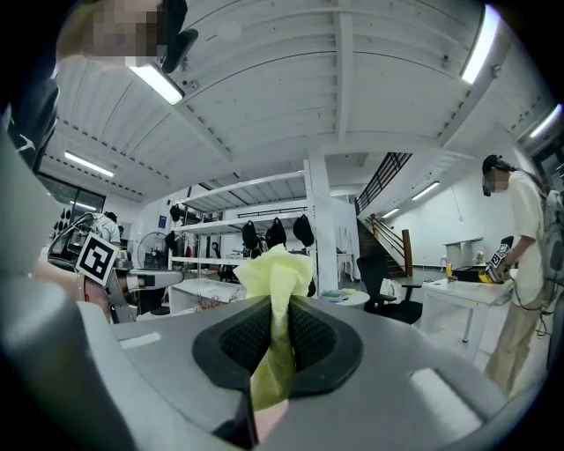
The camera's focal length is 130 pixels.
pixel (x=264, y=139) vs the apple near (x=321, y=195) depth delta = not in view
